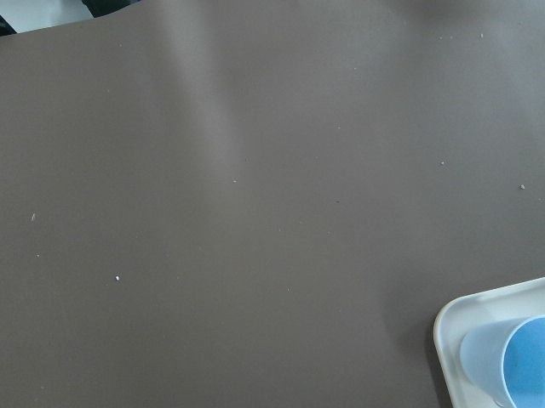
Question: Give me the range from the camera to the spot at pixel (64, 321).
A: 13.8 inches
B: 24.2 inches
Answer: A

Question: From the camera, how far is the spot at pixel (375, 220)?
A: 22.1 inches
B: 14.8 inches
C: 33.0 inches
D: 49.4 inches
Answer: B

Question: What's the camera's distance to the spot at pixel (14, 341)?
A: 28.6 inches
B: 13.6 inches
Answer: B

Question: Out of the spot at pixel (455, 122) and the spot at pixel (501, 331), which one is the farther away?
A: the spot at pixel (501, 331)
B: the spot at pixel (455, 122)
Answer: B

Question: Depth of the spot at pixel (20, 371) from the viewer?
A: 24.2 inches
B: 4.1 inches
C: 7.4 inches
D: 13.4 inches
Answer: D

